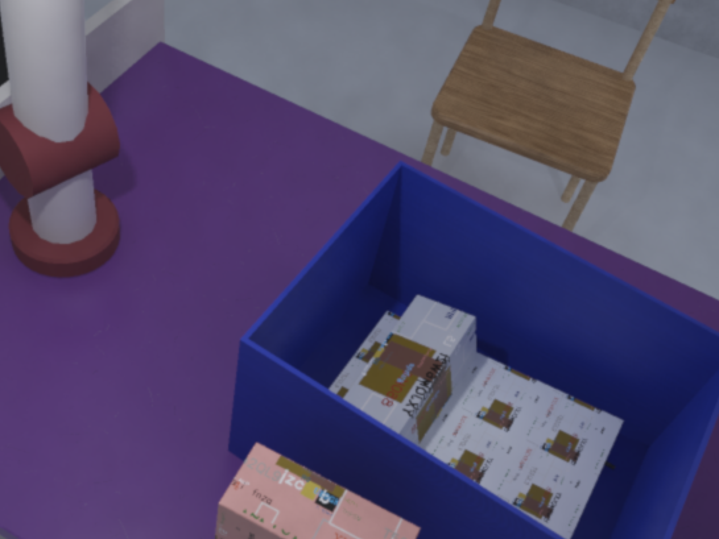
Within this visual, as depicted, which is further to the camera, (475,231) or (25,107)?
(475,231)

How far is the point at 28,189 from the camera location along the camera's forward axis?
0.96m

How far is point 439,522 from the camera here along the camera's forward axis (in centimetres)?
82.4

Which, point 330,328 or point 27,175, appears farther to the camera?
point 330,328

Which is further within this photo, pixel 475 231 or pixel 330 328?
pixel 330 328

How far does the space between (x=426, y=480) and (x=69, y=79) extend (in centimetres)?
51.9

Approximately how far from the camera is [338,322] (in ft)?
3.62

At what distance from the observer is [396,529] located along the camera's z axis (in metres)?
0.73

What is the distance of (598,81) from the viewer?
226.4 cm

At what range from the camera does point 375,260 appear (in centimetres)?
111.2

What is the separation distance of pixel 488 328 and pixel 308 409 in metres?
0.34

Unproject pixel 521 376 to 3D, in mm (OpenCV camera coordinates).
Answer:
(186, 123, 1032)

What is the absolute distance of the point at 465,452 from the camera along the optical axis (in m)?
0.96

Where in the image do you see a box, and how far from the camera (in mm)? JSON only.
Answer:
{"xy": [417, 368], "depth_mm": 948}

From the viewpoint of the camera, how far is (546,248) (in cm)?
94.9

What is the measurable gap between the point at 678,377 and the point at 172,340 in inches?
22.45

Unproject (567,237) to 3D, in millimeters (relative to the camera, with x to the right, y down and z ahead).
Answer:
(293, -45, 1263)

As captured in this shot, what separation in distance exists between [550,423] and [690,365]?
0.16m
